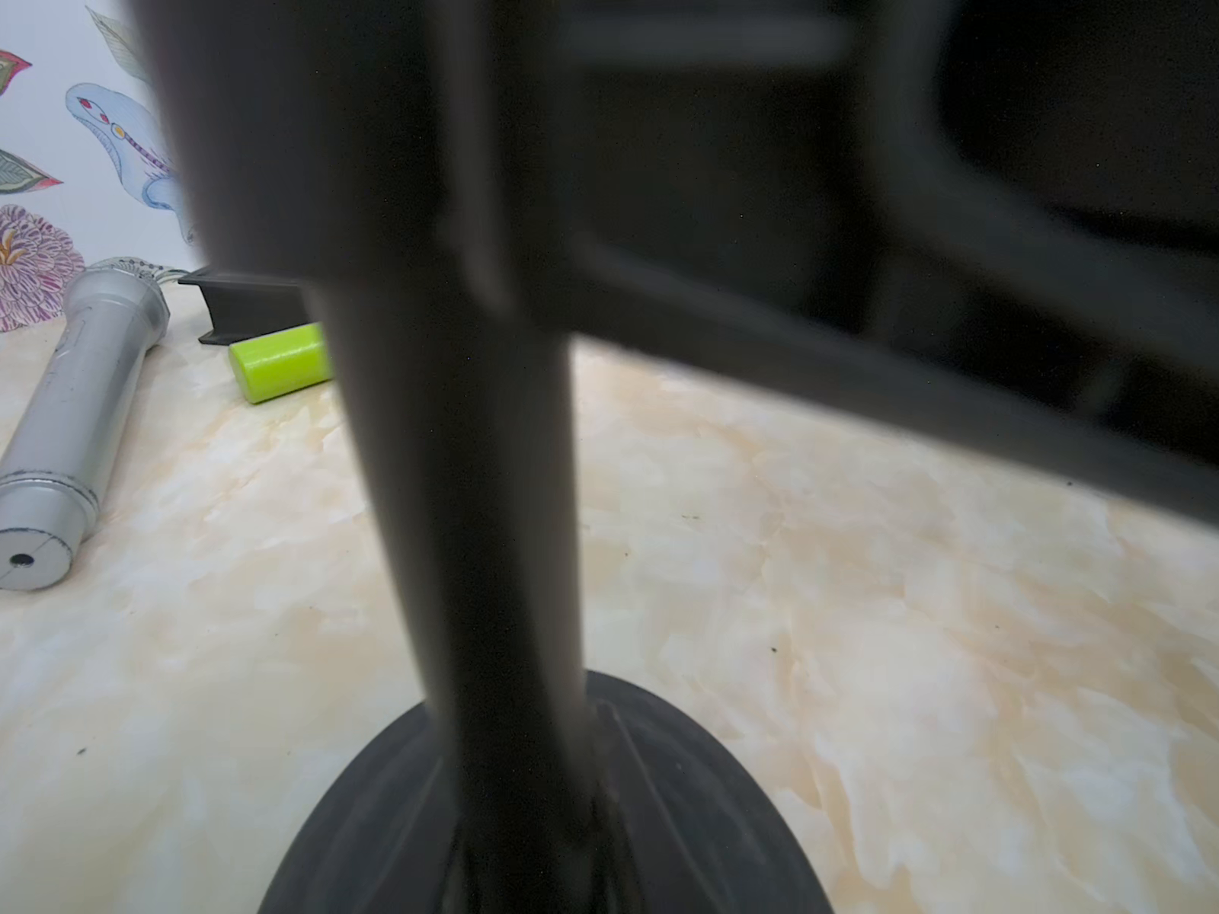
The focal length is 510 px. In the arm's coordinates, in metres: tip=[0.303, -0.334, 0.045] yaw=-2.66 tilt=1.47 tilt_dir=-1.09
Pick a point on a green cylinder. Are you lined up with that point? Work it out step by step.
Green cylinder: at (280, 363)
Going straight down, the gripper lands at: (539, 848)
Gap right in the image ≈ -0.138 m
Gap up in the image ≈ 0.198 m
Image right, in the arm's axes = (cos(yaw), sin(yaw)) = (cos(-2.66), sin(-2.66)) = (-0.886, -0.463)
Image up, in the arm's axes = (-sin(yaw), cos(yaw)) = (0.463, -0.886)
Move = gap right × image right + gap up × image up = -0.138 × (-0.886, -0.463) + 0.198 × (0.463, -0.886) = (0.214, -0.112) m
New position = tip + move = (0.303, -0.334) + (0.214, -0.112) = (0.517, -0.446) m
Distance to move = √(0.214² + (-0.112)²) = 0.242 m
Lined up (within 0.02 m)? 0.242 ≥ 0.02, so no
